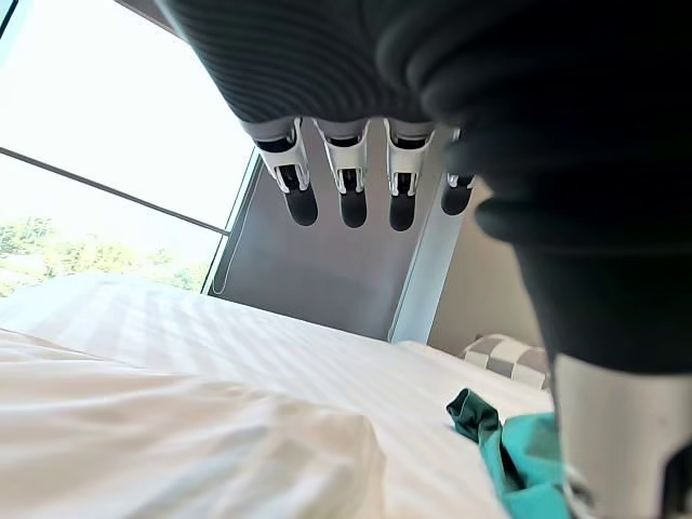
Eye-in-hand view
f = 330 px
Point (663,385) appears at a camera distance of 6 centimeters.
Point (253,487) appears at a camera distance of 18 centimeters.
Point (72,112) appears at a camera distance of 140 centimeters.
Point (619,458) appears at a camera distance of 6 centimeters.
